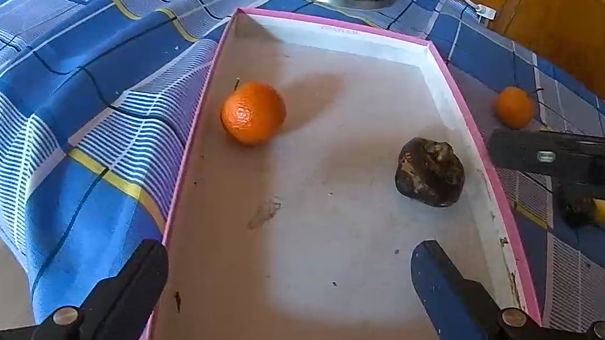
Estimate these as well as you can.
Working right-to-left across the frame, which of the tangerine @ [253, 112] and the dark brown fruit @ [431, 172] gets handled last, the dark brown fruit @ [431, 172] or the tangerine @ [253, 112]?
=> the tangerine
To drag a cursor across this photo from the tangerine @ [253, 112] to the dark brown fruit @ [431, 172], which way would you move the mouse, left or right?
=> right
After applying np.flipud to the image, which would appear higher, the dark brown fruit @ [431, 172] or the tangerine @ [253, 112]?
=> the dark brown fruit
If the items were numbered upward starting from the bottom of the picture, which of the dark brown fruit @ [431, 172] or the tangerine @ [253, 112] gets the smaller number?
=> the dark brown fruit
